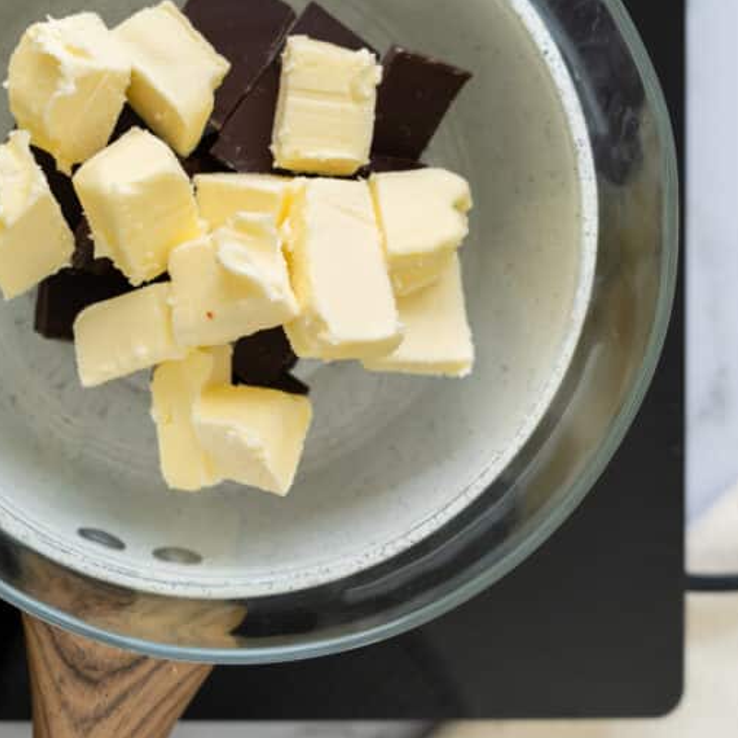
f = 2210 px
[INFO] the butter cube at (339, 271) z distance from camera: 50 centimetres
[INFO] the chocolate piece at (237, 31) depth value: 52 centimetres
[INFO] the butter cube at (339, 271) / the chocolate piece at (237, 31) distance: 7 centimetres
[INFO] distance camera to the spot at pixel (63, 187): 52 centimetres
